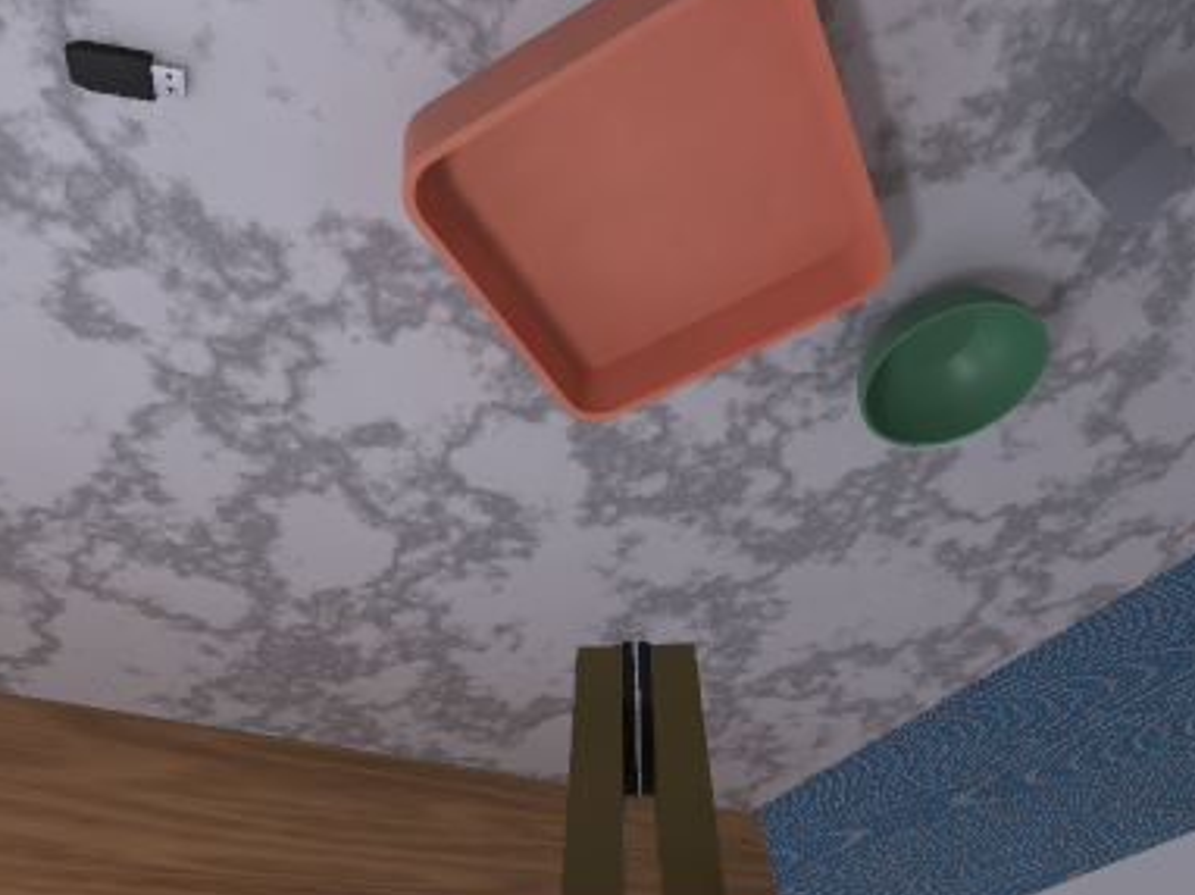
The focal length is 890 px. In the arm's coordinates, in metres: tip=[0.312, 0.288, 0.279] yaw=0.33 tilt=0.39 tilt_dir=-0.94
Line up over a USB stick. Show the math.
USB stick: at (123, 70)
Spot straight below the gripper: (525, 11)
Gap right in the image ~ -0.163 m
Gap up in the image ~ -0.006 m
Image right, in the arm's axes = (cos(yaw), sin(yaw)) = (cos(0.33), sin(0.33)) = (0.946, 0.324)
Image up, in the arm's axes = (-sin(yaw), cos(yaw)) = (-0.324, 0.946)
Move = gap right * image right + gap up * image up = -0.163 * (0.946, 0.324) + (-0.006) * (-0.324, 0.946) = (-0.152, -0.058) m
Goal = tip + move = (0.312, 0.288) + (-0.152, -0.058) = (0.160, 0.230) m
Distance to move = sqrt((-0.152)**2 + (-0.058)**2) = 0.163 m
Lined up before the move (within 0.02 m)? 0.163 >= 0.02, so no
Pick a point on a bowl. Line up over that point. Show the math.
Bowl: at (949, 364)
Spot straight below the gripper: (525, 11)
Gap right in the image ~ 0.235 m
Gap up in the image ~ -0.218 m
Image right, in the arm's axes = (cos(yaw), sin(yaw)) = (cos(0.33), sin(0.33)) = (0.946, 0.324)
Image up, in the arm's axes = (-sin(yaw), cos(yaw)) = (-0.324, 0.946)
Move = gap right * image right + gap up * image up = 0.235 * (0.946, 0.324) + (-0.218) * (-0.324, 0.946) = (0.293, -0.130) m
Goal = tip + move = (0.312, 0.288) + (0.293, -0.130) = (0.605, 0.158) m
Distance to move = sqrt(0.293**2 + (-0.130)**2) = 0.321 m
Lined up before the move (within 0.02 m)? 0.321 >= 0.02, so no
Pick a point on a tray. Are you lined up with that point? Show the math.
Tray: at (655, 179)
Spot straight below the gripper: (525, 11)
Gap right in the image ~ 0.053 m
Gap up in the image ~ -0.079 m
Image right, in the arm's axes = (cos(yaw), sin(yaw)) = (cos(0.33), sin(0.33)) = (0.946, 0.324)
Image up, in the arm's axes = (-sin(yaw), cos(yaw)) = (-0.324, 0.946)
Move = gap right * image right + gap up * image up = 0.053 * (0.946, 0.324) + (-0.079) * (-0.324, 0.946) = (0.076, -0.058) m
Goal = tip + move = (0.312, 0.288) + (0.076, -0.058) = (0.388, 0.230) m
Distance to move = sqrt(0.076**2 + (-0.058)**2) = 0.096 m
Lined up (within 0.02 m)? 0.096 >= 0.02, so no
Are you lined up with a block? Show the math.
Block: at (1127, 164)
Spot straight below the gripper: (525, 11)
Gap right in the image ~ 0.271 m
Gap up in the image ~ -0.075 m
Image right, in the arm's axes = (cos(yaw), sin(yaw)) = (cos(0.33), sin(0.33)) = (0.946, 0.324)
Image up, in the arm's axes = (-sin(yaw), cos(yaw)) = (-0.324, 0.946)
Move = gap right * image right + gap up * image up = 0.271 * (0.946, 0.324) + (-0.075) * (-0.324, 0.946) = (0.281, 0.017) m
Goal = tip + move = (0.312, 0.288) + (0.281, 0.017) = (0.593, 0.305) m
Distance to move = sqrt(0.281**2 + 0.017**2) = 0.282 m
Lined up (within 0.02 m)? 0.282 >= 0.02, so no
